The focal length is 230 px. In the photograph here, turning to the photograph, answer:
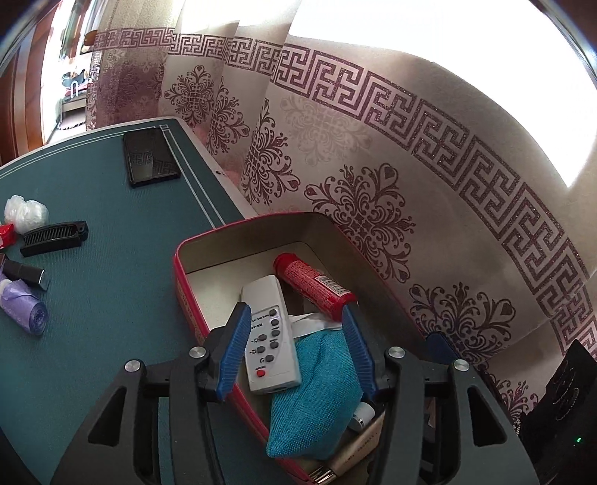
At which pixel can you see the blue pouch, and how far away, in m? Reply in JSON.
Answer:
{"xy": [317, 403], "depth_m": 0.120}

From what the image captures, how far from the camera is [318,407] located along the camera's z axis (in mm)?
118

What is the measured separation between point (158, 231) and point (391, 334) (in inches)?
11.43

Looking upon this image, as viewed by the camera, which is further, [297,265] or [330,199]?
[330,199]

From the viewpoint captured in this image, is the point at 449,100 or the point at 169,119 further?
the point at 169,119

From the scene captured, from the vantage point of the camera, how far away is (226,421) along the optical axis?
14.2 cm

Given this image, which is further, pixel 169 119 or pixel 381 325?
pixel 169 119

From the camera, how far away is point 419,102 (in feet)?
0.46

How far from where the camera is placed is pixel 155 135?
0.31m

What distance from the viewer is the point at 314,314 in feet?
0.63

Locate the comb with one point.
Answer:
(52, 233)

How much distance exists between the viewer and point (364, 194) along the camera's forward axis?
21.8 cm

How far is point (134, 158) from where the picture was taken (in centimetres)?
26.2

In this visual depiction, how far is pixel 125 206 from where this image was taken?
22.2 centimetres

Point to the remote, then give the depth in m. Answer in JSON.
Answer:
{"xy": [271, 334], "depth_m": 0.159}

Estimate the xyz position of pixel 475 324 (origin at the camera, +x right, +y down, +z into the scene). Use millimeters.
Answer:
(155, 65, 144)

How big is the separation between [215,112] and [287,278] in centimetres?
28.3

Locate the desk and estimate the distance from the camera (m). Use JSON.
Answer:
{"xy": [112, 269], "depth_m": 0.174}

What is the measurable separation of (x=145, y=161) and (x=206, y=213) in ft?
0.46

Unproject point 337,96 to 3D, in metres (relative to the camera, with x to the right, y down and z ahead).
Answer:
(0.037, -0.136, 0.169)

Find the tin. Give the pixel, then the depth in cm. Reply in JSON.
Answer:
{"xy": [187, 295], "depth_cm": 14.7}

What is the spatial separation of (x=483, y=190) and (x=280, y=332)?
0.19 m
